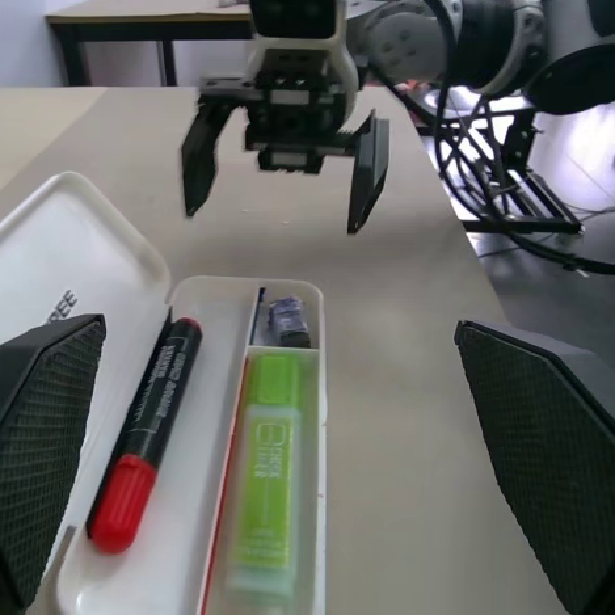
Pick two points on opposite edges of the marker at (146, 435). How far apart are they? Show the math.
Actual size ≈ 1.8 cm
Edge pixels: (128, 429), (167, 442)
Size in pixels = √((167 − 128)² + (442 − 429)²) = 41 px
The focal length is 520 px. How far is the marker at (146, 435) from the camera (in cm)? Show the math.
Distance from the camera = focal length × actual size ÷ size in pixels = 520 × 1.8 ÷ 41 = 22.8 cm
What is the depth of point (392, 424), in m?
0.247
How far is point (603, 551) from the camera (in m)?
0.062
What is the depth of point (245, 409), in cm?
24.9
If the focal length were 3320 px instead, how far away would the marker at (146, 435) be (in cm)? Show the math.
Distance from the camera = focal length × actual size ÷ size in pixels = 3320 × 1.8 ÷ 41 = 145.8 cm
